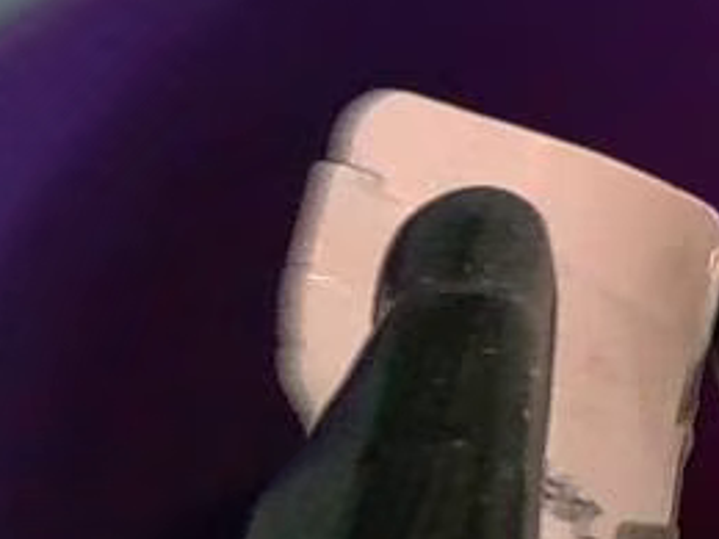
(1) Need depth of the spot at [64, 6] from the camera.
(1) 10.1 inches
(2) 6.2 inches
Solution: 1
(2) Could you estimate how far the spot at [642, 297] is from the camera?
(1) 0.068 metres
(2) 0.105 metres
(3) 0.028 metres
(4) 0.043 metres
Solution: 2
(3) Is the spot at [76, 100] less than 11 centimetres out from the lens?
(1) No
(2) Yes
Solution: 1
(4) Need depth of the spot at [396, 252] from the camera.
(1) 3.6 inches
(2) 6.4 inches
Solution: 1
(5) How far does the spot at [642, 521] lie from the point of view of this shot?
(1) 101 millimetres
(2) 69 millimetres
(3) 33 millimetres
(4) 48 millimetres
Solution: 1
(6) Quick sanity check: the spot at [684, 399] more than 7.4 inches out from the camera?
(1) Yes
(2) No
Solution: 2
